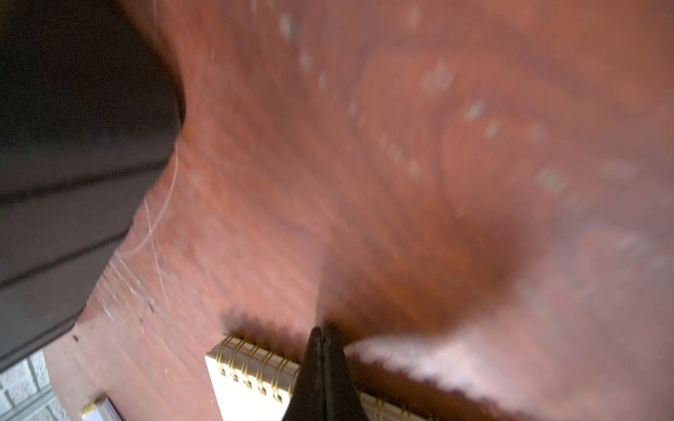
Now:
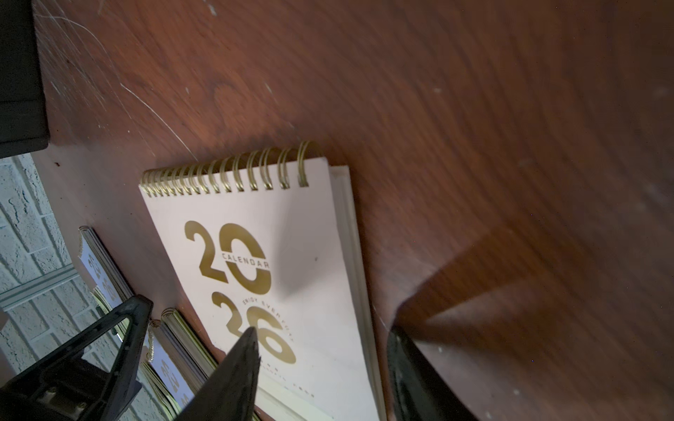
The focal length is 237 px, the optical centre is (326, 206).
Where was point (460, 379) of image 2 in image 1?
out of view
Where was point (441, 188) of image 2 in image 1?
out of view
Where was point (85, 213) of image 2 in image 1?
[104, 386]
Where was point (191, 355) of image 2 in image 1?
out of view
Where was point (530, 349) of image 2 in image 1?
out of view
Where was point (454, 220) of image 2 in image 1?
out of view
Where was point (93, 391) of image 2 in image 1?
out of view
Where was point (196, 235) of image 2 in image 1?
out of view
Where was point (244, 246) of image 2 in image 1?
out of view
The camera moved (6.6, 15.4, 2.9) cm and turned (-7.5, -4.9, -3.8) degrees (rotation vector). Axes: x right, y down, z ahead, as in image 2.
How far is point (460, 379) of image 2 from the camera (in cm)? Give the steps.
Same point in image 1: out of view, so can't triangulate
Depth ≈ 8.7 cm
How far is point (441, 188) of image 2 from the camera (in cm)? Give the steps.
Same point in image 1: out of view, so can't triangulate
Depth ≈ 6.6 cm
